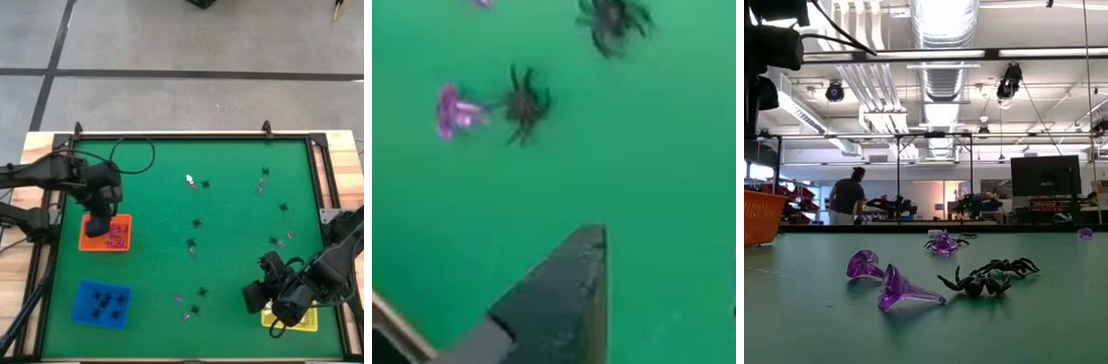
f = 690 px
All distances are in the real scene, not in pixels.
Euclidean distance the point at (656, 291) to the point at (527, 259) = 6.2cm
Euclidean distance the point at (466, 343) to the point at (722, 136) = 17.9cm
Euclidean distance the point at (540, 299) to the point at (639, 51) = 18.5cm
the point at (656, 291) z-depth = 25.5cm
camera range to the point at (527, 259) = 29.2cm
